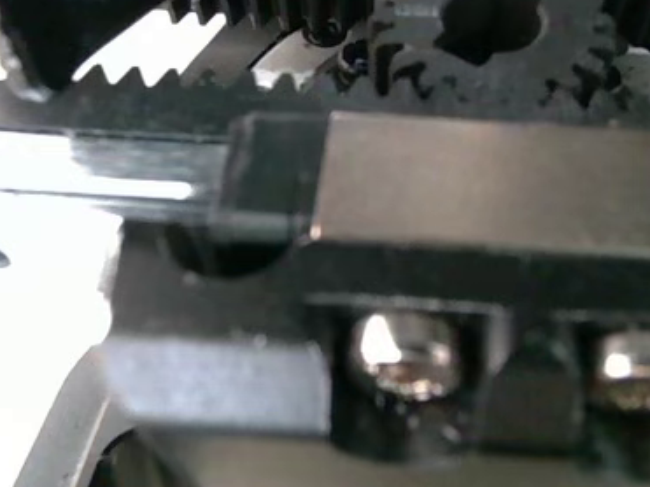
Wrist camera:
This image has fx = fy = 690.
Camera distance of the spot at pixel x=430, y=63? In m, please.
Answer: 0.059 metres
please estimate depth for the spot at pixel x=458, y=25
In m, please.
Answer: 0.063 metres
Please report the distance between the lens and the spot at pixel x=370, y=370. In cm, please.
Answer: 4.2 centimetres
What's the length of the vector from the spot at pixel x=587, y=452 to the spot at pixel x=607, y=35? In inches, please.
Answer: 1.4 inches
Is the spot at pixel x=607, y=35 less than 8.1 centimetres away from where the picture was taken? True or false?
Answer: True
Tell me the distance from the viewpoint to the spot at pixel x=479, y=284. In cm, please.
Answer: 3.9 centimetres
